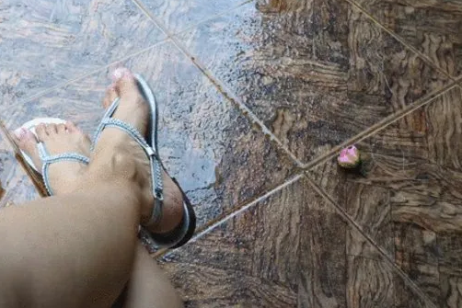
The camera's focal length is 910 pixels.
1. The silver thong sandal at pixel (155, 170) width, in meters?
0.10
2. Give me the longest visible dimension of the silver thong sandal at pixel (155, 170). Use meters.
0.23
